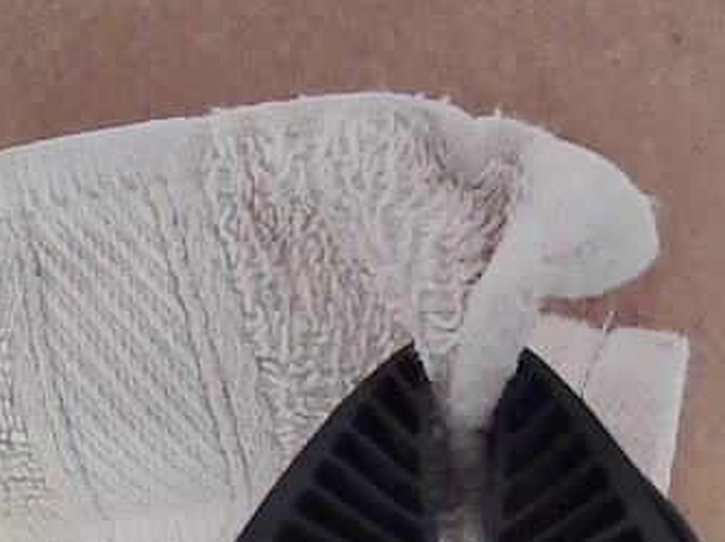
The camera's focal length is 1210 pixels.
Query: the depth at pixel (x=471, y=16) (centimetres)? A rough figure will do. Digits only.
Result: 26
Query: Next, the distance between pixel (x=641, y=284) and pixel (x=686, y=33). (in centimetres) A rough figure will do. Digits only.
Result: 6
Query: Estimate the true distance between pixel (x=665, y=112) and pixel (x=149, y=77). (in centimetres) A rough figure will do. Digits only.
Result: 11
